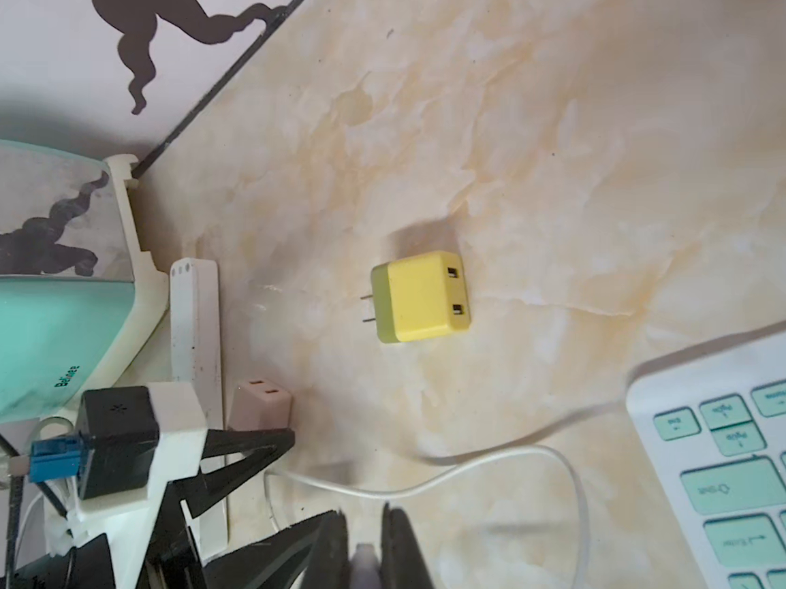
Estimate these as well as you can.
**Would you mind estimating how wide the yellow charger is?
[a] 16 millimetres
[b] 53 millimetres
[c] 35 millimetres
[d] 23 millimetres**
[b] 53 millimetres

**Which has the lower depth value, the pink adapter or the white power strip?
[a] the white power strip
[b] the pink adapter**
[b] the pink adapter

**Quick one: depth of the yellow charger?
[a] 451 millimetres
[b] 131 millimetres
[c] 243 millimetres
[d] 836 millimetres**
[c] 243 millimetres

